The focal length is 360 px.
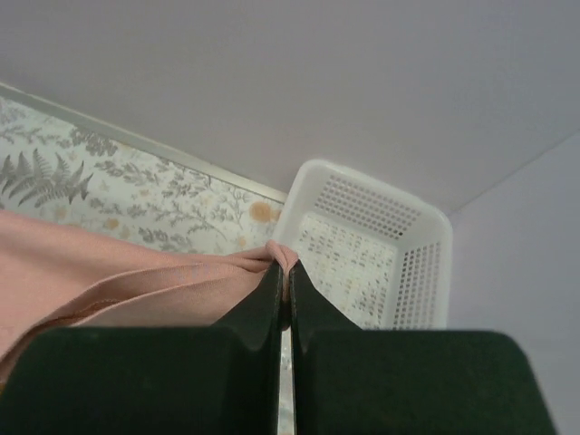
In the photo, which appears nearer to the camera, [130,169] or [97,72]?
[97,72]

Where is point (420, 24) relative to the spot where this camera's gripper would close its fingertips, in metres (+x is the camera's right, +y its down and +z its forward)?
(0.130, -0.212, 0.197)

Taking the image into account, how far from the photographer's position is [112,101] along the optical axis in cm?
57.0

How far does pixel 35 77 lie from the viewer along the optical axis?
0.571 meters

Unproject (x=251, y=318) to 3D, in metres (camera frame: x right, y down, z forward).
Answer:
(-0.009, 0.023, 0.085)

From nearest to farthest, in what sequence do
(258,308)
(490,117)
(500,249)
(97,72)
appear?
(258,308)
(490,117)
(500,249)
(97,72)

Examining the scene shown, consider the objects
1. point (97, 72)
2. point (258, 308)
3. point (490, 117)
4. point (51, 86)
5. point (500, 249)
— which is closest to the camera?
point (258, 308)

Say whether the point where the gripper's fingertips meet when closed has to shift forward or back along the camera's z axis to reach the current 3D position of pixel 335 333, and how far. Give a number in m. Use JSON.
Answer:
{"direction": "back", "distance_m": 0.115}

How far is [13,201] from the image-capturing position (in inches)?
20.46

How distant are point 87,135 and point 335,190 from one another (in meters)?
0.427

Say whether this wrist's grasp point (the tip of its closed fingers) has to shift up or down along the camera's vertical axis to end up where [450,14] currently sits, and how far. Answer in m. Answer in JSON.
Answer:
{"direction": "up", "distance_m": 0.214}

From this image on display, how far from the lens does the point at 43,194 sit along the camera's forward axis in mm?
535

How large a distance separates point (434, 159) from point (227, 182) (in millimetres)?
337

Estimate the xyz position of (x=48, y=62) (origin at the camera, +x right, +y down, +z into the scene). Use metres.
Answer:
(-0.367, -0.241, 0.535)

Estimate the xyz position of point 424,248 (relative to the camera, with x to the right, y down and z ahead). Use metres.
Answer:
(0.223, 0.045, 0.591)

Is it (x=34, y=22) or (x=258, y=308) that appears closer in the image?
(x=258, y=308)

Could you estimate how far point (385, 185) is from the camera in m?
0.569

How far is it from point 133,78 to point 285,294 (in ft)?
1.696

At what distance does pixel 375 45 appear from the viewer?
37.7 centimetres

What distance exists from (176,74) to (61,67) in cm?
20.1

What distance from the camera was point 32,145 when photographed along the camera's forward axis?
56.3cm

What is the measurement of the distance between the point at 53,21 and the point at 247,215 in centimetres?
37.7

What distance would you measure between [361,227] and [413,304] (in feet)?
0.523

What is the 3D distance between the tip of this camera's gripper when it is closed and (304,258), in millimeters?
448

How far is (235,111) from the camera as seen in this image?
51.6 cm

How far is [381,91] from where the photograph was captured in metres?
0.424

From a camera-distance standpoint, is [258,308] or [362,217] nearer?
[258,308]
